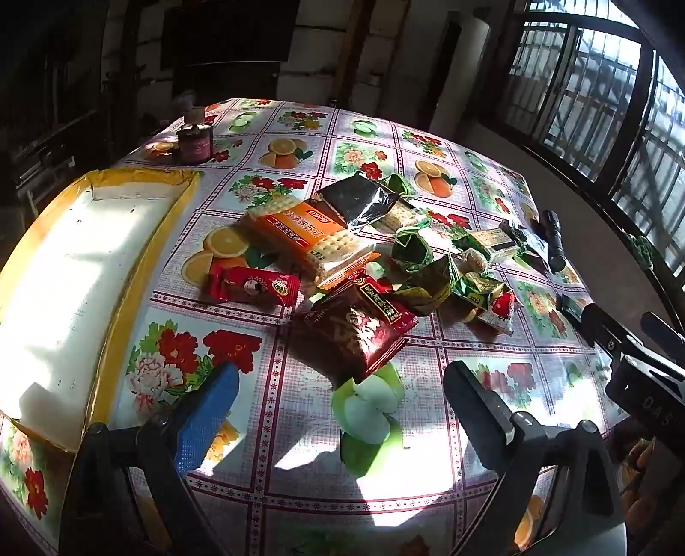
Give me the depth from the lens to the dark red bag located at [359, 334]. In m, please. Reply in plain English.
Around 0.162 meters.
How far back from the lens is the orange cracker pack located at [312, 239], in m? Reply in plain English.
Depth: 0.227 meters.
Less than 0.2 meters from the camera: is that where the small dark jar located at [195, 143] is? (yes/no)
No
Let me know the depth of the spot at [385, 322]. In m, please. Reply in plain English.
The spot at [385, 322] sits about 0.191 meters away.
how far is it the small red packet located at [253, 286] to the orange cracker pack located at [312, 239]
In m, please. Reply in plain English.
Somewhere around 0.071 meters.
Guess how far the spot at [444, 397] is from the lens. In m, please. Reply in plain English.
About 0.172 meters.
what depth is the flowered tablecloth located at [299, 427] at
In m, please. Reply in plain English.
I'd estimate 0.141 meters.
